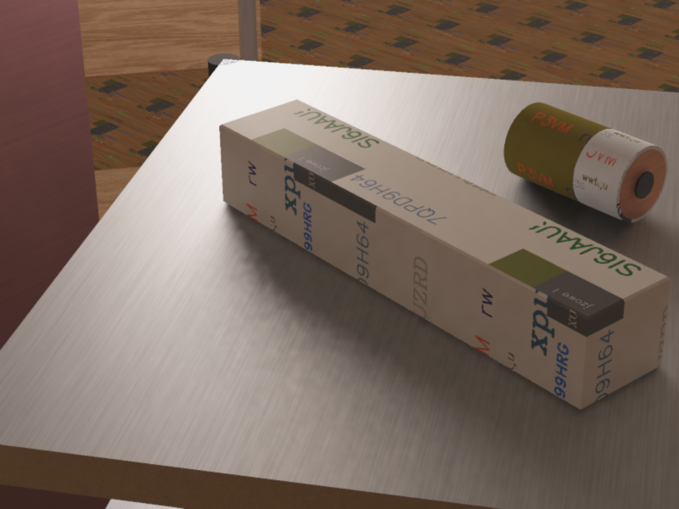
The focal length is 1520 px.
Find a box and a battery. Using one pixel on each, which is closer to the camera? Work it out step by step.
Box: pixel (450, 250), depth ≈ 52.8 cm
Battery: pixel (586, 161), depth ≈ 61.1 cm
Comparison: 52.8 < 61.1
Answer: box
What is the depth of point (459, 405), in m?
0.51
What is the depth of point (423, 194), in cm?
56.2
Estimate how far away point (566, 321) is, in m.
0.49
